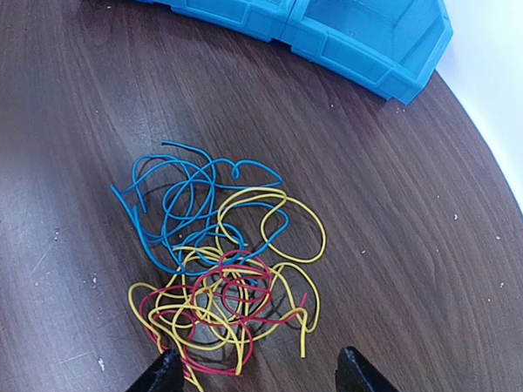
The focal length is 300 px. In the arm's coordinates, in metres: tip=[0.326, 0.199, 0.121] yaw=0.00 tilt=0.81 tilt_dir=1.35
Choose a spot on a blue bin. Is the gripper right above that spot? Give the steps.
Blue bin: at (385, 45)
Where the gripper would land: (227, 342)
Error right in the image ≈ 0.208 m
Error up in the image ≈ 0.352 m
Image right, in the arm's axes = (cos(yaw), sin(yaw)) = (cos(0.00), sin(0.00)) = (1.000, 0.000)
Image up, in the arm's axes = (-sin(yaw), cos(yaw)) = (0.000, 1.000)
Move = error right × image right + error up × image up = 0.208 × (1.000, 0.000) + 0.352 × (0.000, 1.000) = (0.208, 0.352) m
Goal = tip + move = (0.326, 0.199) + (0.208, 0.352) = (0.534, 0.551) m
Length of the move = √(0.208² + 0.352²) = 0.409 m
Lined up (within 0.02 m)? 0.409 ≥ 0.02, so no
